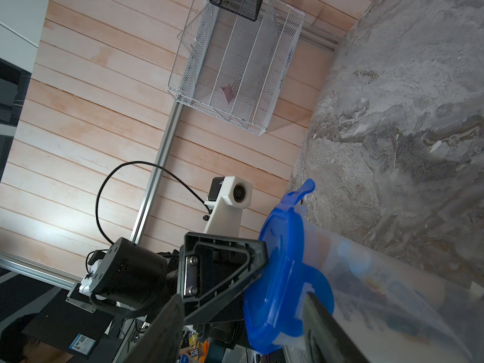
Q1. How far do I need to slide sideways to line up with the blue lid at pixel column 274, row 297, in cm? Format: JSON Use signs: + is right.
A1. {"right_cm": 1.5}

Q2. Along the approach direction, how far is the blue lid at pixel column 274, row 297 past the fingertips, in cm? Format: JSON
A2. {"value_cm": 1.4}

